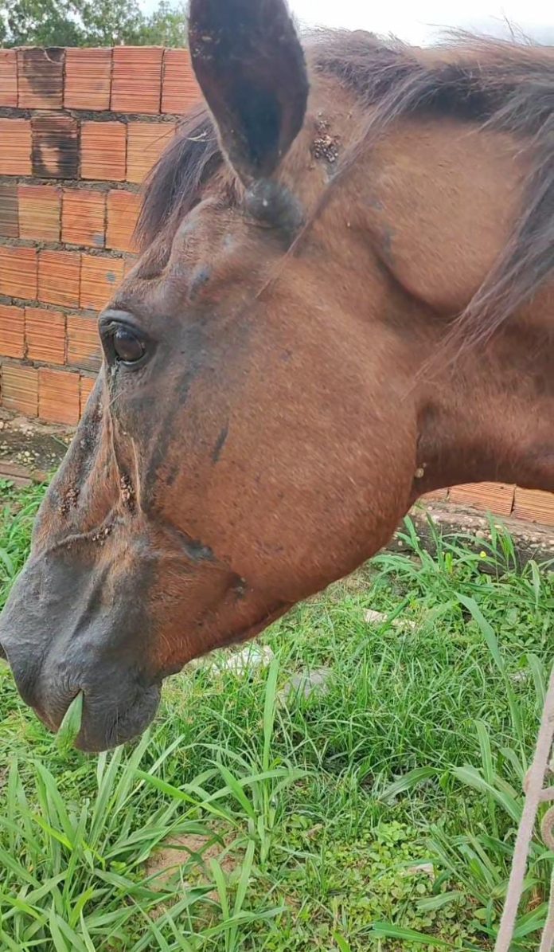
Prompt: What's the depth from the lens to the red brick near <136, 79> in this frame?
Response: About 3.05 meters.

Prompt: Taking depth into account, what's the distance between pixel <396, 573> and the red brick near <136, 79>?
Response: About 1.63 meters.

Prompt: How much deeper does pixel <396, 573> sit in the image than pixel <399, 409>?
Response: About 1.69 meters.

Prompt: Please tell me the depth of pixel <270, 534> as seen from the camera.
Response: About 1.37 meters.

